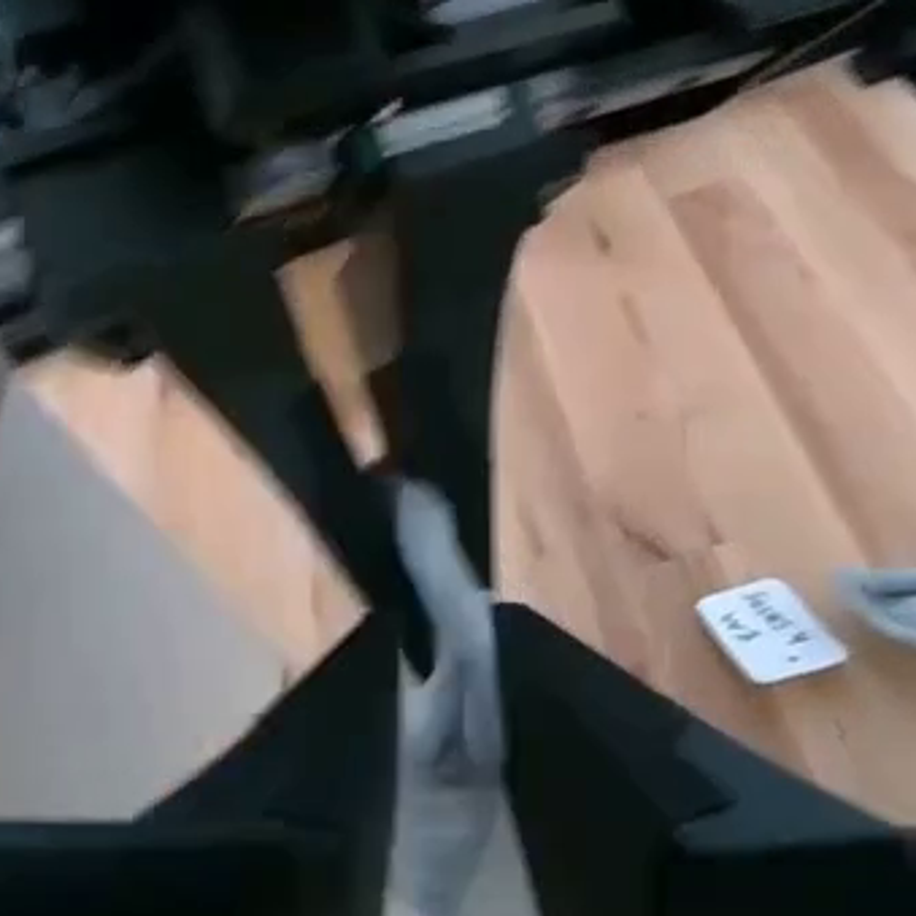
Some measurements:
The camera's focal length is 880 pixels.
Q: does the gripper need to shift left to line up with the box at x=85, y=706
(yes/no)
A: yes
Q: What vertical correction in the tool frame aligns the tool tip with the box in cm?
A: down by 8.1 centimetres
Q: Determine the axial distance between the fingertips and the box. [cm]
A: 10.9 centimetres
